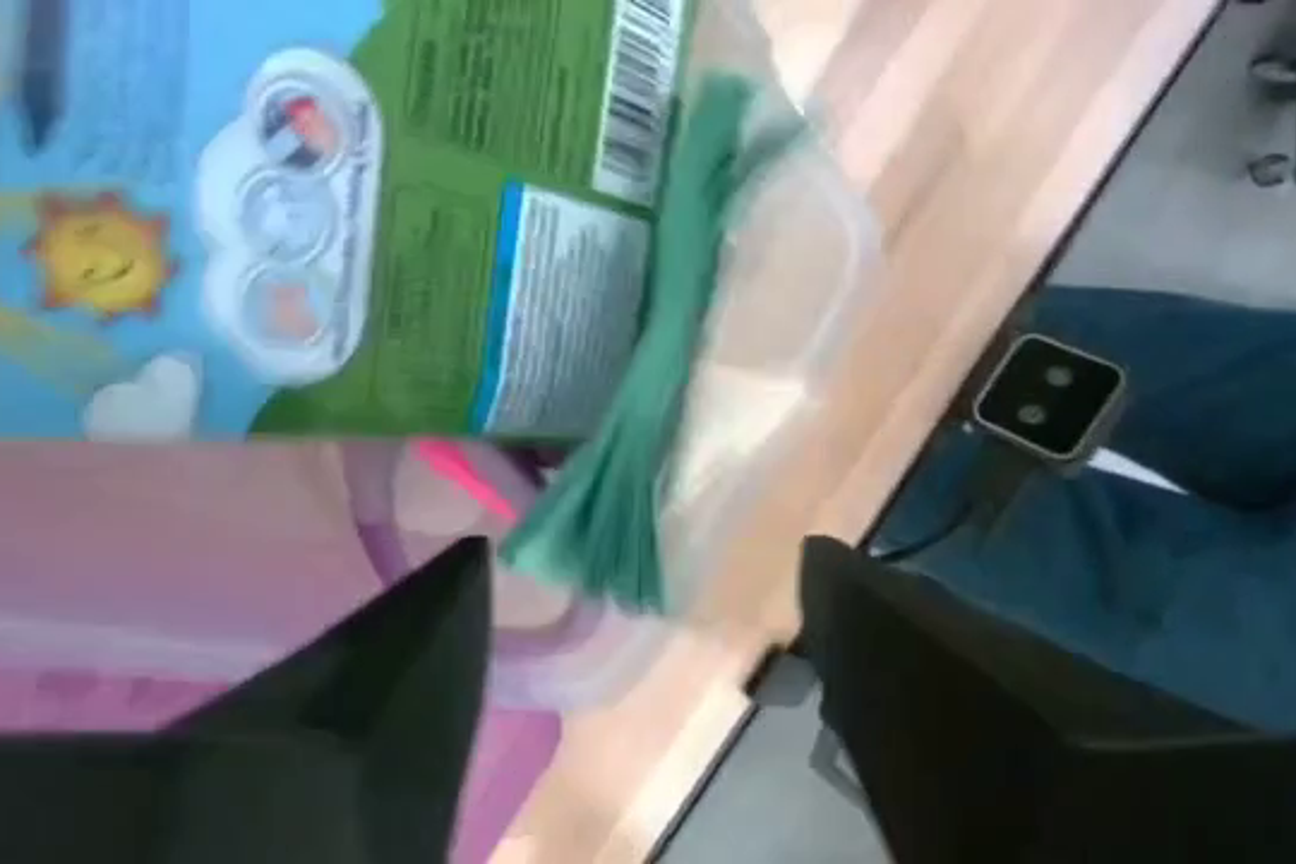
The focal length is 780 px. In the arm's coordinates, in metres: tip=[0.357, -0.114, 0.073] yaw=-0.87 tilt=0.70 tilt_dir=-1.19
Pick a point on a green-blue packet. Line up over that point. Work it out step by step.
Green-blue packet: at (406, 217)
Where the gripper would land: (573, 515)
Gap right in the image ≈ -0.018 m
Gap up in the image ≈ 0.048 m
Image right, in the arm's axes = (cos(yaw), sin(yaw)) = (cos(-0.87), sin(-0.87)) = (0.645, -0.764)
Image up, in the arm's axes = (-sin(yaw), cos(yaw)) = (0.764, 0.645)
Move = gap right * image right + gap up * image up = -0.018 * (0.645, -0.764) + 0.048 * (0.764, 0.645) = (0.025, 0.045) m
New position = tip + move = (0.357, -0.114) + (0.025, 0.045) = (0.382, -0.069) m
Distance to move = sqrt(0.025^2 + 0.045^2) = 0.051 m
Lined up to begin with (within 0.02 m)? 0.051 >= 0.02, so no
